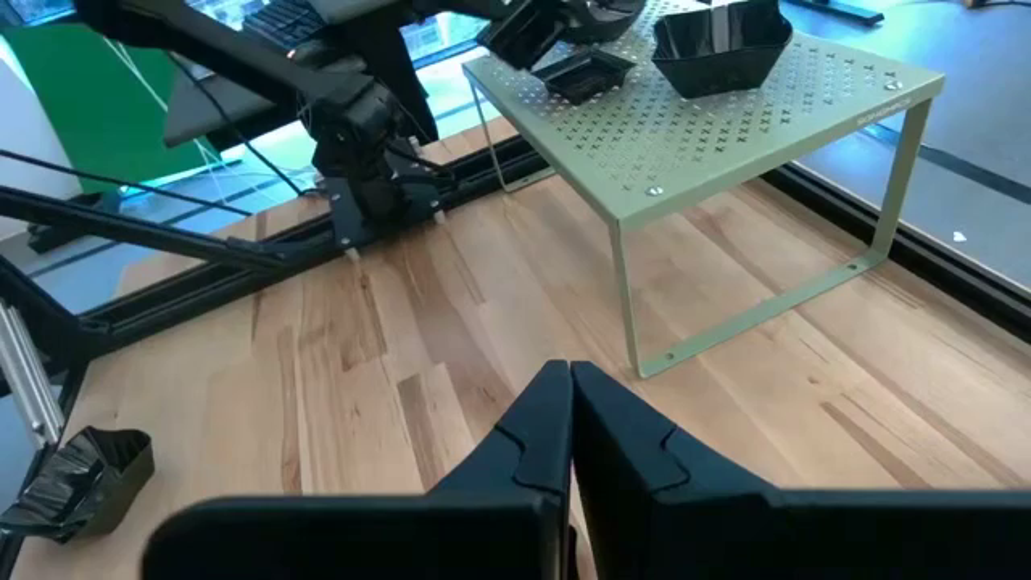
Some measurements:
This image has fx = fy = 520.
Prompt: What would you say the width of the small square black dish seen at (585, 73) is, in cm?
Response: 6.2 cm

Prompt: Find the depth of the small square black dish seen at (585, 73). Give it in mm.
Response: 408 mm

